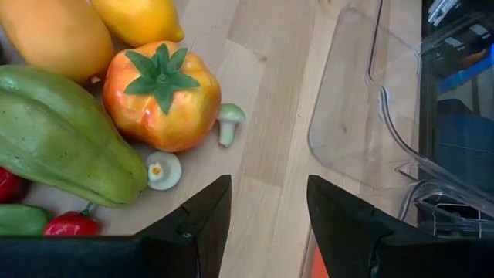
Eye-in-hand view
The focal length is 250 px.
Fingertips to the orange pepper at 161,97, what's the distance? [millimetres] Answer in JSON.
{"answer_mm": 95}
